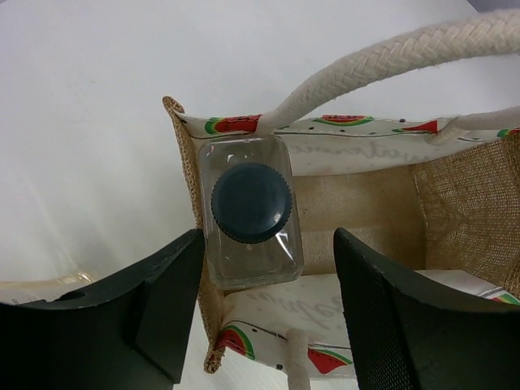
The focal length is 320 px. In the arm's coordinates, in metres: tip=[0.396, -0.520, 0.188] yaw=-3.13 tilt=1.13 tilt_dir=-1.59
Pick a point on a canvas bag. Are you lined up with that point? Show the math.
Canvas bag: at (425, 190)
Where the gripper would land if it went straight down: (266, 236)
Gap right in the image ~ 0.160 m
Gap up in the image ~ 0.062 m
Image right, in the arm's axes = (cos(yaw), sin(yaw)) = (cos(-3.13), sin(-3.13)) = (-1.000, -0.012)
Image up, in the arm's axes = (-sin(yaw), cos(yaw)) = (0.012, -1.000)
Move = gap right * image right + gap up * image up = 0.160 * (-1.000, -0.012) + 0.062 * (0.012, -1.000) = (-0.159, -0.064) m
Goal = tip + move = (0.396, -0.520) + (-0.159, -0.064) = (0.237, -0.584) m
Distance to move = sqrt((-0.159)**2 + (-0.064)**2) = 0.171 m
Lined up (within 0.02 m)? 0.171 >= 0.02, so no
